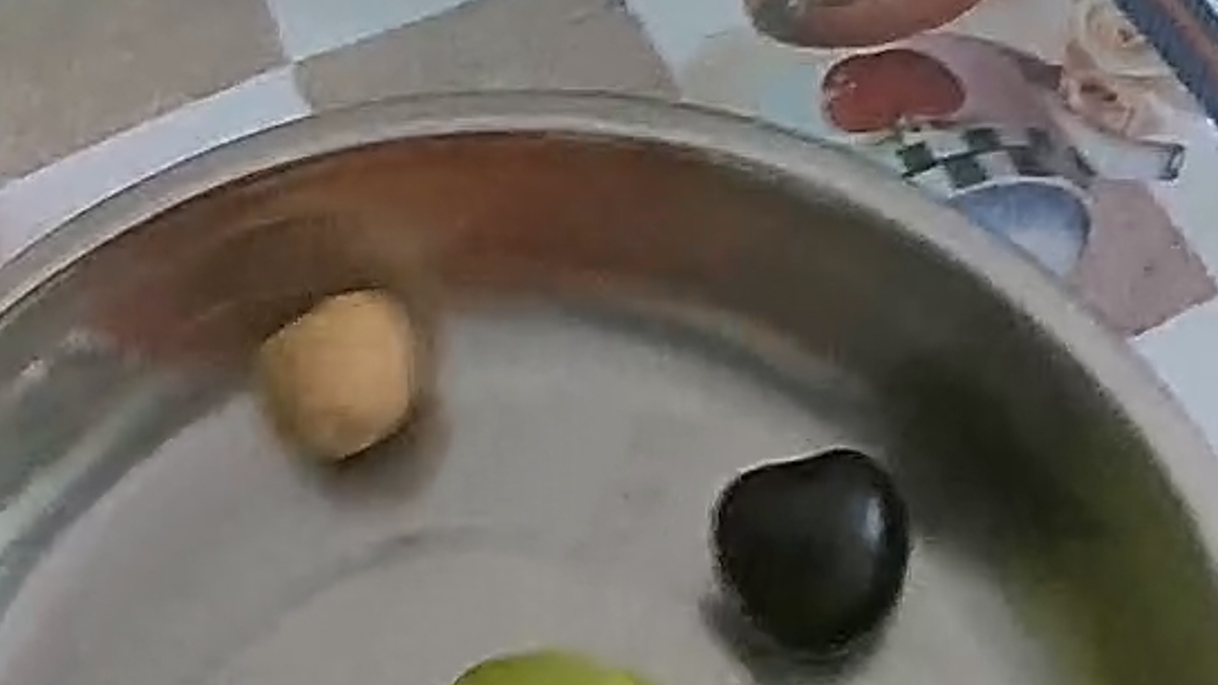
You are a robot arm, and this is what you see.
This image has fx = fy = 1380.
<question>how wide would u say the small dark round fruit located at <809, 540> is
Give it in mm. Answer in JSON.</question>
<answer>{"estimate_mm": 27}</answer>
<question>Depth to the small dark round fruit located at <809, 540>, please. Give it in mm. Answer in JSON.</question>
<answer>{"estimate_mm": 181}</answer>
